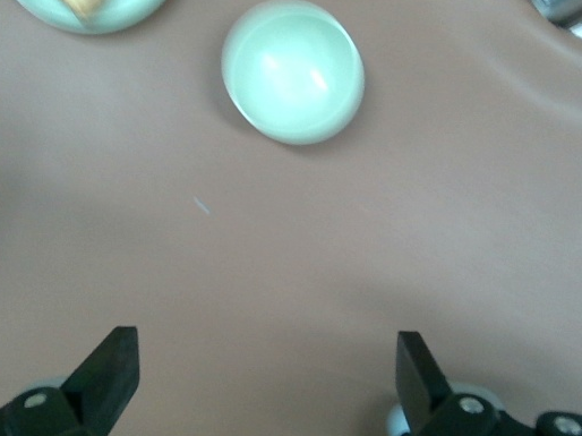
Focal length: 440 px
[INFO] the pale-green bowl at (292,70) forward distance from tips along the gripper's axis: 33.1 cm.
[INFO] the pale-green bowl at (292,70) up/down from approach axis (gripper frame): Up by 16.2 cm.
